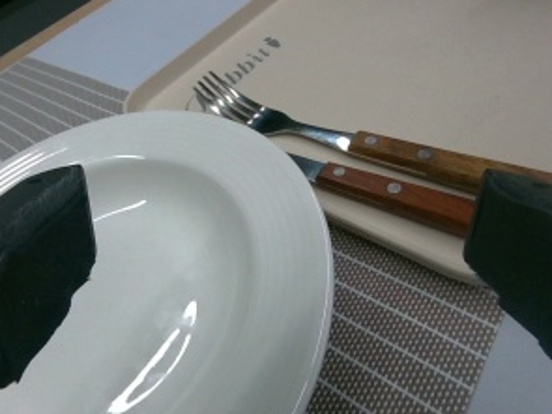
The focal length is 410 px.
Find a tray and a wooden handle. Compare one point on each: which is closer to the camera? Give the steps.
Tray: pixel (479, 64), depth ≈ 23.9 cm
Wooden handle: pixel (450, 167), depth ≈ 18.1 cm
Compare the depths: 18.1 < 23.9
Closer to the camera: wooden handle
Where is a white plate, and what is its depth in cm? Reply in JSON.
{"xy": [188, 341], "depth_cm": 16.3}
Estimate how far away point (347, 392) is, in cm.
14.0
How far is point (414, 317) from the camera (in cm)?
15.3
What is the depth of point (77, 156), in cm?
22.4
